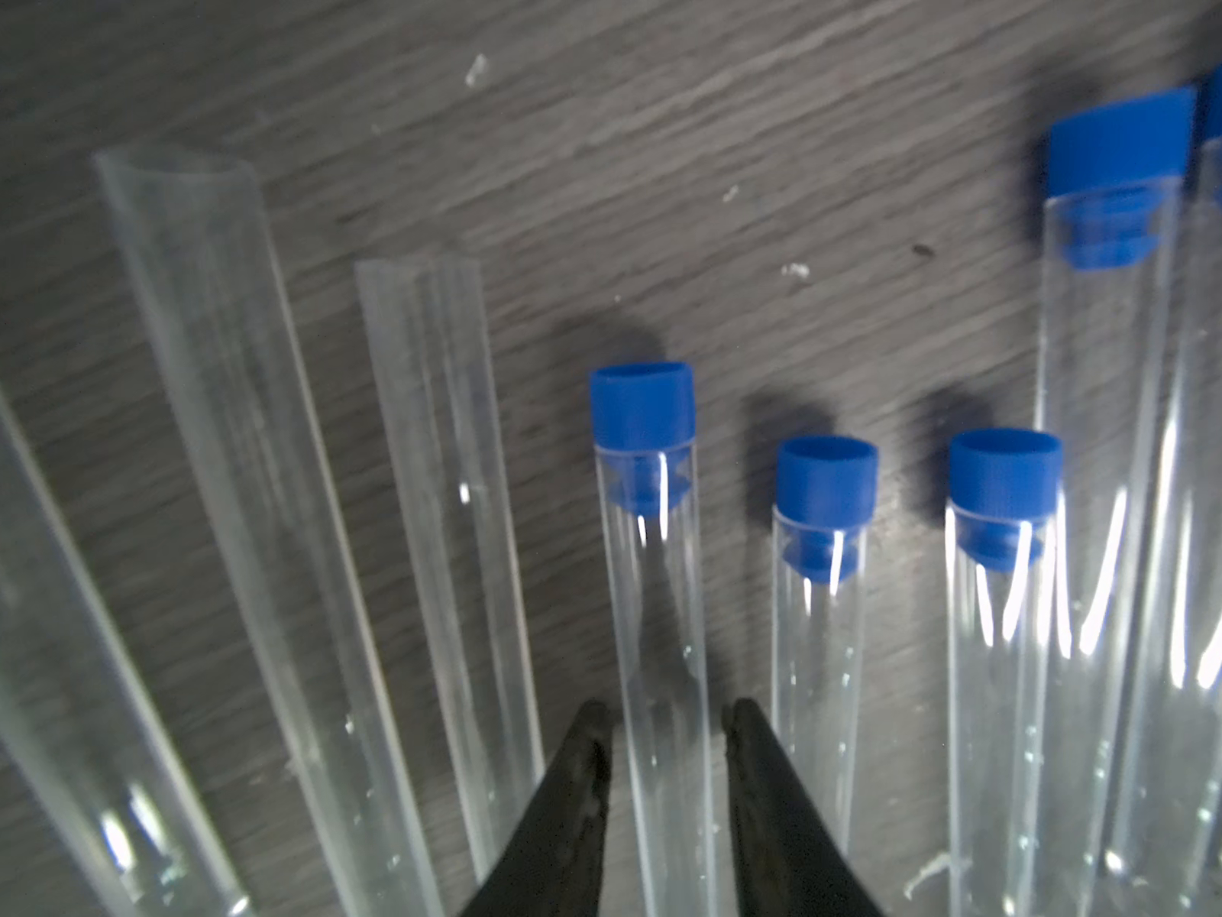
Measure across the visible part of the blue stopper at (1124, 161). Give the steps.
Physical size ≈ 2.1 cm
Opposite edges: (1111, 104), (1147, 256)
Apparent size = √((1147 − 1111)² + (256 − 104)²) = 156 px
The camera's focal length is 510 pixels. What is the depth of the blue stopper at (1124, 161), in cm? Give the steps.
Distance from the camera = focal length × physical size ÷ apparent size = 510 × 2.1 ÷ 156 = 6.9 cm
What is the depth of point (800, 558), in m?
0.087
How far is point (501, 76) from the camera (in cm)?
7.2
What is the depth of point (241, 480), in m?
0.081
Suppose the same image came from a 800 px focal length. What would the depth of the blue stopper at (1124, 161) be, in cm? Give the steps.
Distance from the camera = focal length × physical size ÷ apparent size = 800 × 2.1 ÷ 156 = 10.8 cm
